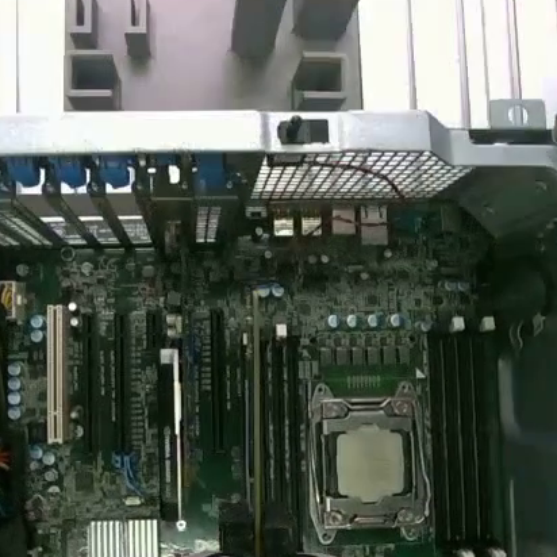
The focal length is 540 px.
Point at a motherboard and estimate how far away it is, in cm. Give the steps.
Position in the image: (285, 381)
Edge pixels: (13, 424), (495, 398)
Span in pixels = √((495 - 13)² + (424 - 398)²) = 483 px
True span ≈ 31.4 cm
Distance from the camera = focal length · true span / span in pixels = 540 · 31.4 / 483 = 35.1 cm
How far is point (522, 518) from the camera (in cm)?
33.4
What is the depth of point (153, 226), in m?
0.290
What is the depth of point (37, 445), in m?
0.336
